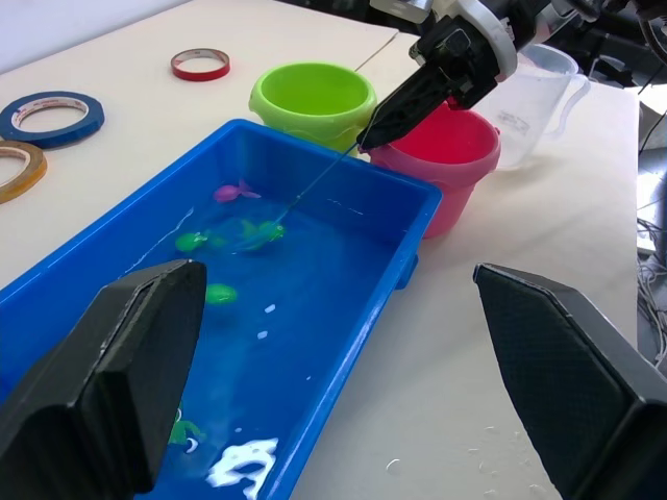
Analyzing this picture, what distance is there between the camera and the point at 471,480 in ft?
0.787

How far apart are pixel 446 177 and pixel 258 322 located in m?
0.179

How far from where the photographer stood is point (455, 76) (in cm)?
27.6

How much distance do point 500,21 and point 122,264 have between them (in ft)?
0.987

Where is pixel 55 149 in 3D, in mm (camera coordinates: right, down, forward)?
(-304, -113, 450)

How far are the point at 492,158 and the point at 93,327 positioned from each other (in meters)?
0.320

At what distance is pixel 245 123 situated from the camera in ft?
1.155

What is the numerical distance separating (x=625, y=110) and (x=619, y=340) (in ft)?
2.359

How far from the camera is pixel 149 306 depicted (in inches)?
2.69

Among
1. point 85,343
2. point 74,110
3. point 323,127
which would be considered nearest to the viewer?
point 85,343

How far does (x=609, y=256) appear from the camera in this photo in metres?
0.392

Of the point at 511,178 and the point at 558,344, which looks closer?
the point at 558,344

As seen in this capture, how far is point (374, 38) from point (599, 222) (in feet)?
1.694

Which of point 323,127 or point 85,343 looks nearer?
point 85,343

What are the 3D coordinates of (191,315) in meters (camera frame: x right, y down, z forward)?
(-0.030, 0.014, 0.089)

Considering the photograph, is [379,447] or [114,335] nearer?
[114,335]

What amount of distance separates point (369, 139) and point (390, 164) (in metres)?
0.026

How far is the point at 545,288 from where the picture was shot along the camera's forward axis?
3.00 inches

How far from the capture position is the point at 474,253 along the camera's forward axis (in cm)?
37.4

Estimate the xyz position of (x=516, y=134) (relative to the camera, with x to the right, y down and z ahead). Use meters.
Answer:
(0.206, -0.129, 0.449)

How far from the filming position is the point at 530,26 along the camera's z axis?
0.269m

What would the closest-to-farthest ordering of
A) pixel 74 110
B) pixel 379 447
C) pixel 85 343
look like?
pixel 85 343
pixel 379 447
pixel 74 110

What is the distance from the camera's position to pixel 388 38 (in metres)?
0.738
